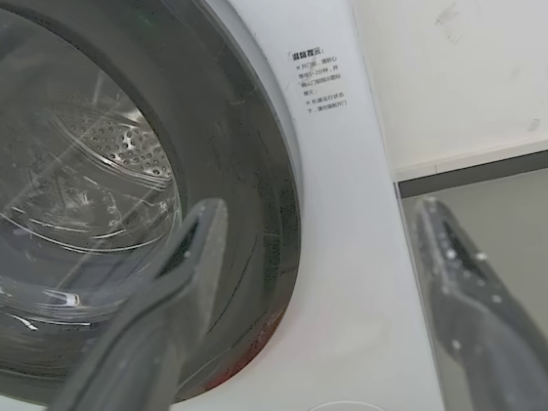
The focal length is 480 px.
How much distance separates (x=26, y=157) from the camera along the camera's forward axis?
47.6cm

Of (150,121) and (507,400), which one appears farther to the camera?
(150,121)

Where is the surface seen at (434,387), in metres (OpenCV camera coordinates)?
(0.177, 0.202, 0.527)

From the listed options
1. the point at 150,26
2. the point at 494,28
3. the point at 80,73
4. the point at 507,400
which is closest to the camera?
the point at 507,400

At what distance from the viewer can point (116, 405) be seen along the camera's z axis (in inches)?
2.75

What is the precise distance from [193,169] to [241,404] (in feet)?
1.106

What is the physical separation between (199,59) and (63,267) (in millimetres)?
324

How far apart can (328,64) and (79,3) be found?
0.542ft

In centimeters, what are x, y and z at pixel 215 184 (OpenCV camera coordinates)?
(-4.3, -1.6, 35.7)

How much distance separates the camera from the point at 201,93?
0.309 metres

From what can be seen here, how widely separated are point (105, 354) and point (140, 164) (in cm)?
39.5

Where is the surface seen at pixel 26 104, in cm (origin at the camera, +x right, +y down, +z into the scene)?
(-21.9, -9.0, 43.8)

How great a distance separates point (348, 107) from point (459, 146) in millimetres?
738

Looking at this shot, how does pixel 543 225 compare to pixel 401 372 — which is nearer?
pixel 401 372

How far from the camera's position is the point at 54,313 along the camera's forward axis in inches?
20.07

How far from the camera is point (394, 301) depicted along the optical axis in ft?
1.504

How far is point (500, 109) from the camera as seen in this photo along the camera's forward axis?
0.938 meters

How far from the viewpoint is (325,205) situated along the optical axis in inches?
15.83

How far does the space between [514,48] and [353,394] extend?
706mm

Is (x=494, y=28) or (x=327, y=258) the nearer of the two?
(x=327, y=258)

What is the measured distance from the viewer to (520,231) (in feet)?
2.873

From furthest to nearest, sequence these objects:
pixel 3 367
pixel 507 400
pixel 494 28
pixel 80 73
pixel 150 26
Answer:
pixel 494 28 > pixel 3 367 > pixel 80 73 > pixel 150 26 > pixel 507 400

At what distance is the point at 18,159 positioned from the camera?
1.568 feet
